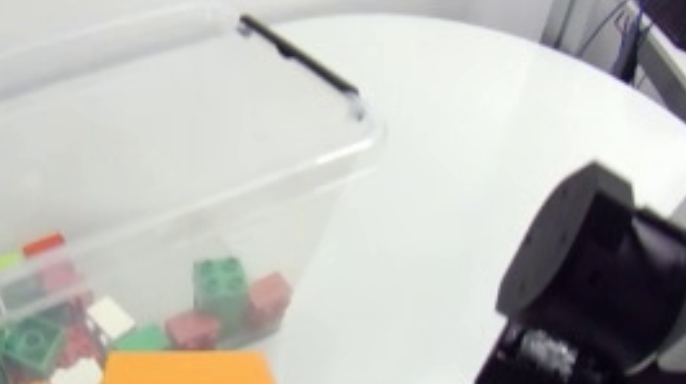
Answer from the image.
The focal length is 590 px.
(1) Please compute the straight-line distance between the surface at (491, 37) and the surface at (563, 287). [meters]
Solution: 0.773 meters
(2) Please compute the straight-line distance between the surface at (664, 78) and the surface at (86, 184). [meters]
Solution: 1.281 meters
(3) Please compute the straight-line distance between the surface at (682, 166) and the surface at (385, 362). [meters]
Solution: 0.598 meters
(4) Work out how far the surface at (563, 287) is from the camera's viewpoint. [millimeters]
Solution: 193 millimeters
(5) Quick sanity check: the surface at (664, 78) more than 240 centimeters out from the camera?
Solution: no
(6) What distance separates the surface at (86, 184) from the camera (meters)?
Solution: 0.388 meters
